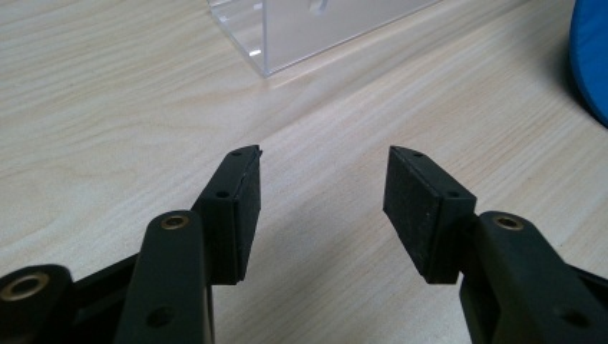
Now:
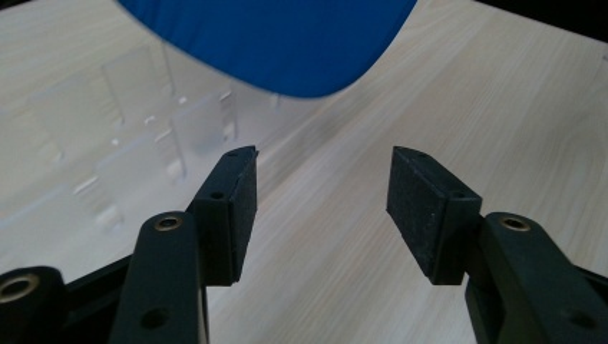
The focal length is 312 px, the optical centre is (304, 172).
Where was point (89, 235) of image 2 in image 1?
[308, 19]
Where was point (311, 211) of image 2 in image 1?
[521, 53]
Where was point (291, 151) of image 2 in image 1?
[496, 0]
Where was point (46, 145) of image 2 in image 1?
out of view
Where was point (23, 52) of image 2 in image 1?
out of view
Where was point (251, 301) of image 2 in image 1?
[469, 106]
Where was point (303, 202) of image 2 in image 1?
[511, 44]
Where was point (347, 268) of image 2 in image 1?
[561, 105]
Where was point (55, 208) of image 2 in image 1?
out of view
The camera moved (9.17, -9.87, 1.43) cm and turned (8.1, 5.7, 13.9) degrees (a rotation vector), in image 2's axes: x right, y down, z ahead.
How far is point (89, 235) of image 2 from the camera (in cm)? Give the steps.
Match in image 1: (308, 19)
Lens distortion: small
With the camera's turn undone = (308, 19) rotated by (-8.1, -5.7, -13.9) degrees = (248, 76)
Parallax in x = 248 - 89 = 159 px
Pixels from centre = 248 - 304 = -56 px
Depth = (focal length * move right - pixels from centre * move ahead) / parallax = (312 * 9.17 - (-56) * 1.43) / 159 = (2861.04 - (-80.08)) / 159 = 2941.12 / 159 = 18.5 cm
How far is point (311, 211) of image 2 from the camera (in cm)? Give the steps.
Match in image 1: (521, 53)
Lens distortion: small
With the camera's turn undone = (521, 53) rotated by (-8.1, -5.7, -13.9) degrees = (443, 66)
Parallax in y = 66 - 211 = -145 px
Pixels from centre = 66 - 172 = -106 px
Depth = (focal length * move down - pixels from centre * move ahead) / parallax = (312 * (-9.87) - (-106) * 1.43) / (-145) = (-3079.44 - (-151.58)) / (-145) = -2927.86 / (-145) = 20.2 cm
